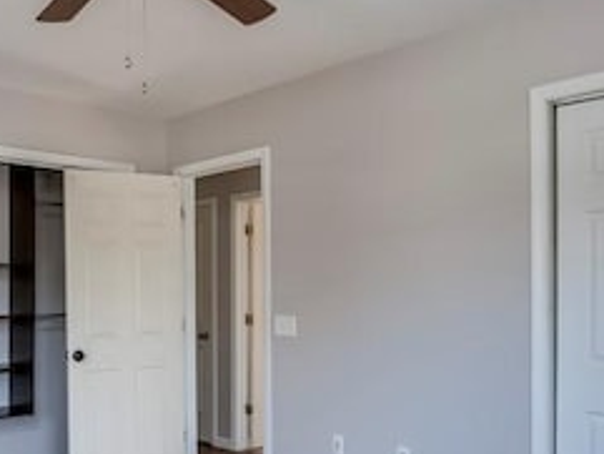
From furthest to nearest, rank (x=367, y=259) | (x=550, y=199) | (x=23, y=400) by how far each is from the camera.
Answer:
1. (x=23, y=400)
2. (x=367, y=259)
3. (x=550, y=199)

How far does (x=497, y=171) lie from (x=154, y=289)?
233 centimetres

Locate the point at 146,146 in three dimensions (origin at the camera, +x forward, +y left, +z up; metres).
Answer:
(5.05, 1.06, 0.53)

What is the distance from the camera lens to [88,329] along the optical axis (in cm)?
446

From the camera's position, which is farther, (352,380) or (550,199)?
(352,380)

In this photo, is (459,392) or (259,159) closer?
(459,392)

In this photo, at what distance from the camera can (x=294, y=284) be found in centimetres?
418

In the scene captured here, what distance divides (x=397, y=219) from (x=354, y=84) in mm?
756

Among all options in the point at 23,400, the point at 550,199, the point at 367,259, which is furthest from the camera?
the point at 23,400

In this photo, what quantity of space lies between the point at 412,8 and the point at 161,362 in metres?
2.64

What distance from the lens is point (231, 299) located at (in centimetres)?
615

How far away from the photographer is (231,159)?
4.63 metres

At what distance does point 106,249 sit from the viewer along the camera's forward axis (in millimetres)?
4589

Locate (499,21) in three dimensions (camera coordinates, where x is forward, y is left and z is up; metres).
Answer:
(3.38, -0.82, 0.86)

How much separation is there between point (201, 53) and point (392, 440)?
6.89ft

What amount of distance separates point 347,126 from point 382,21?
674 millimetres

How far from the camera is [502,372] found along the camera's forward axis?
10.7 feet

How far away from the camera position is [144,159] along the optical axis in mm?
5030

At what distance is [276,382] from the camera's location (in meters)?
4.20

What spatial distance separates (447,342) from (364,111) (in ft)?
4.01

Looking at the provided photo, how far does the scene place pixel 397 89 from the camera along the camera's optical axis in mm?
3752

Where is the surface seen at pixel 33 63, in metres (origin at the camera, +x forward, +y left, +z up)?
(3.86, 1.40, 0.84)

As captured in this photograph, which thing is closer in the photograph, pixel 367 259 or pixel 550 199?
pixel 550 199
